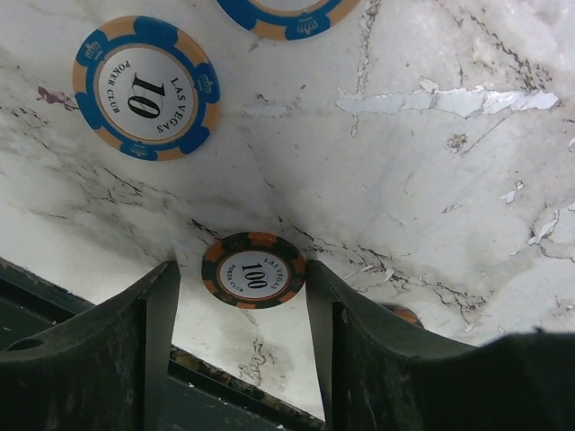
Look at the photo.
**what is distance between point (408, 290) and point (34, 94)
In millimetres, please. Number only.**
148

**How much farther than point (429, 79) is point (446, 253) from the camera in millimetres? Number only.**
42

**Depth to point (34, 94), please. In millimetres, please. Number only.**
104

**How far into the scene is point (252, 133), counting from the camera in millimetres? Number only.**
116

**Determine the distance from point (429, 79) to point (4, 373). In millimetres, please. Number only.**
112

